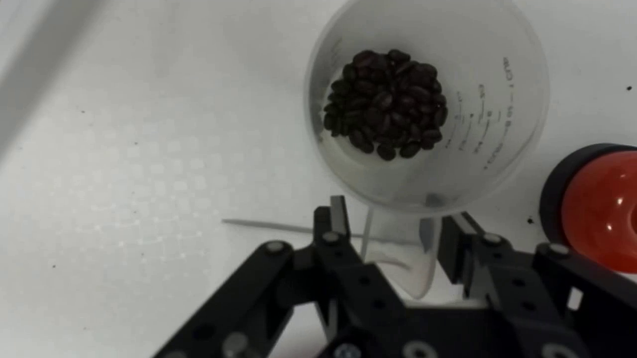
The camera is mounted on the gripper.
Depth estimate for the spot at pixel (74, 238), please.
0.220 m
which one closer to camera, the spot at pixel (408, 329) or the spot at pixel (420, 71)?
the spot at pixel (408, 329)
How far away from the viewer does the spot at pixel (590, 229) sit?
0.189 m
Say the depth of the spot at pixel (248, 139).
0.213 m
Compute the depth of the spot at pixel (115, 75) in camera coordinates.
0.208 m
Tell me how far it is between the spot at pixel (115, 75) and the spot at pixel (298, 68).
0.104 m
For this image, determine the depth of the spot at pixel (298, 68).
0.208 m
